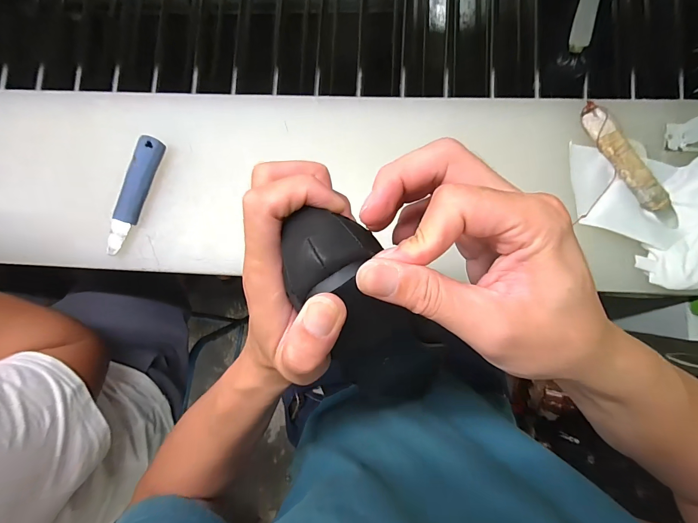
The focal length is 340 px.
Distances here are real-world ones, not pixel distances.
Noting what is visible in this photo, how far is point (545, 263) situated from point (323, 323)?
10.7 cm

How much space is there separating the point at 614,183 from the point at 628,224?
0.167 ft

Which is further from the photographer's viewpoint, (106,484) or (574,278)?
(106,484)

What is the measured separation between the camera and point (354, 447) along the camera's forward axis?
13.61 inches

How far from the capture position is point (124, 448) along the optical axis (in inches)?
19.35

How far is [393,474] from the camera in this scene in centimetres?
29.0

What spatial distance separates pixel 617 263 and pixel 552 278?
33.4 centimetres

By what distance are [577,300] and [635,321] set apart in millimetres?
442

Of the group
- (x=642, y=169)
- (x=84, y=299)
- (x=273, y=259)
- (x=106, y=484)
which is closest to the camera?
(x=273, y=259)

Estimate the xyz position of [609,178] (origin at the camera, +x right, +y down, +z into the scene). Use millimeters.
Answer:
(312, -100, 409)

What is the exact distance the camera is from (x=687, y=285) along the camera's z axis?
0.372 m

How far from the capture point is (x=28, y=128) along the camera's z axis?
0.489 meters

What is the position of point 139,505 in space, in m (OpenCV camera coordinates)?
(-0.176, 0.204, 0.283)

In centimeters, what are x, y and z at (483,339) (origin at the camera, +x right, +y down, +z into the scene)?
(6.2, 3.6, 15.7)

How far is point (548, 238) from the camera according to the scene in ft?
0.507

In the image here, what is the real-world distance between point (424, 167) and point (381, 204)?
0.029 m

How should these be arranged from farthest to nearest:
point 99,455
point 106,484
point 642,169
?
point 106,484
point 642,169
point 99,455

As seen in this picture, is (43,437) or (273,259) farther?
(43,437)

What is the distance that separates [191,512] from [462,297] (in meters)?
0.289

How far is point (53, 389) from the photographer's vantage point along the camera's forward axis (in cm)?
34.4

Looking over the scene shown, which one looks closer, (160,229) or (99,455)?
(99,455)

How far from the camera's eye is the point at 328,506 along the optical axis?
0.266m

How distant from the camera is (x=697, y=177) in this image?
387mm
